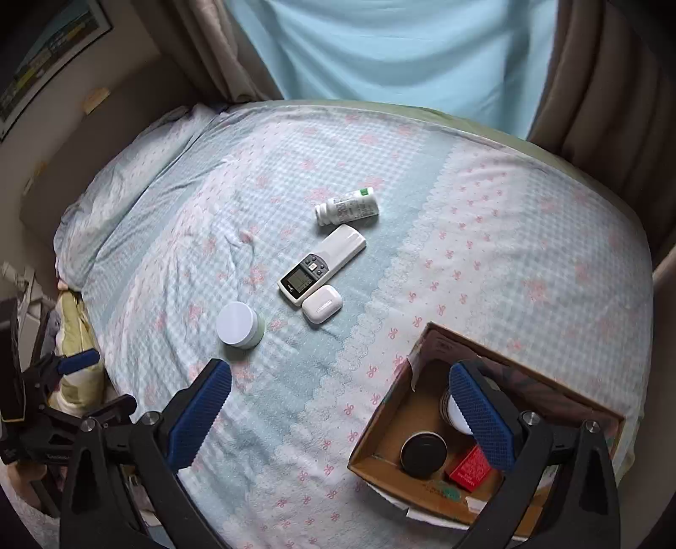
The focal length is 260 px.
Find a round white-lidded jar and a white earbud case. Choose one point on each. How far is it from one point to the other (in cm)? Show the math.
Round white-lidded jar: pixel (240, 324), depth ≈ 37.3 cm
White earbud case: pixel (321, 309), depth ≈ 38.0 cm
Gap in the image plane ≈ 12.7 cm
Depth gap = 38.0 - 37.3 = 0.7 cm
Distance = √(gap in the image plane² + depth gap²) = √(12.7² + 0.7²) = 12.7 cm
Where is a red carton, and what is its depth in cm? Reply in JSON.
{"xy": [470, 468], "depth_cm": 22.1}
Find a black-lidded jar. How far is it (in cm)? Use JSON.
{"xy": [423, 449], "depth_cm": 24.0}
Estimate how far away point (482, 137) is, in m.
0.453
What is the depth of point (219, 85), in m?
0.778
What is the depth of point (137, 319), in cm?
47.7
